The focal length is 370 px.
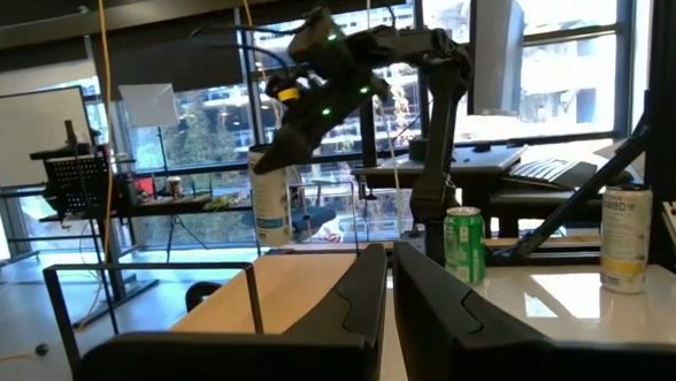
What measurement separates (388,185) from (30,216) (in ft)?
12.655

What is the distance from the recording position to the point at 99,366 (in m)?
0.036

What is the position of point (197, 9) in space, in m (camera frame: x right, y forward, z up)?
(-1.195, 3.173, 1.531)

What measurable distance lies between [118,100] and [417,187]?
139.98 inches

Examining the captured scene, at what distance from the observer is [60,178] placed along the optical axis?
2.198m

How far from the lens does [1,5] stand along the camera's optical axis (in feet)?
10.881

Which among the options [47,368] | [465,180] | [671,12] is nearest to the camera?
[671,12]

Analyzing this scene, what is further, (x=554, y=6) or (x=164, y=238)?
(x=164, y=238)

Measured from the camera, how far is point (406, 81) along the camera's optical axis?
9.108 feet

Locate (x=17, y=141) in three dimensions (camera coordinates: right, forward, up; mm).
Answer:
(-2699, 3143, 416)

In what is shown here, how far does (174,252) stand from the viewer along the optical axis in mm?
3685

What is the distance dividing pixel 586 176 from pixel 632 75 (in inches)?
105.77

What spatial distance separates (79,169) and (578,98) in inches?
144.63

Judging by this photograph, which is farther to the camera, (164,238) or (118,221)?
(164,238)

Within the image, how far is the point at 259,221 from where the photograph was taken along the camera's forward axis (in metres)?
0.570

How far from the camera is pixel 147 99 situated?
3.081m

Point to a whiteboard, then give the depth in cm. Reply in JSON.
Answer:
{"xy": [35, 130], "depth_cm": 307.4}

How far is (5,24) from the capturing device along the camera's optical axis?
334.3 cm
